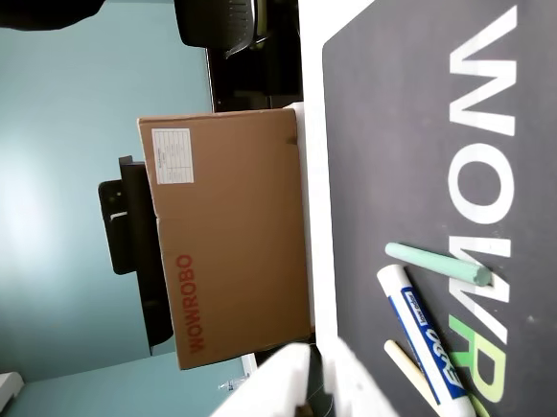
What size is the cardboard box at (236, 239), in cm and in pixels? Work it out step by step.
Actual size: about 40.2 cm
Edges: (216, 114), (255, 350)
Size in pixels = sqrt((255 - 216)^2 + (350 - 114)^2) = 239 px
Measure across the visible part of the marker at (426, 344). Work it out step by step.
Actual size: about 1.6 cm
Edges: (413, 351), (438, 339)
Size in pixels = sqrt((438 - 413)^2 + (351 - 339)^2) = 28 px
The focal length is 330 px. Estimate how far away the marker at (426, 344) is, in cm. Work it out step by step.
Depth = focal length * actual size / size in pixels = 330 * 1.6 / 28 = 18.9 cm
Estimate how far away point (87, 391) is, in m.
2.368
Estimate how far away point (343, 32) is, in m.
0.278
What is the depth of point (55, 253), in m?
2.236
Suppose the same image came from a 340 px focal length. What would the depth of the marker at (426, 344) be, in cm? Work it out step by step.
Depth = focal length * actual size / size in pixels = 340 * 1.6 / 28 = 19.4 cm
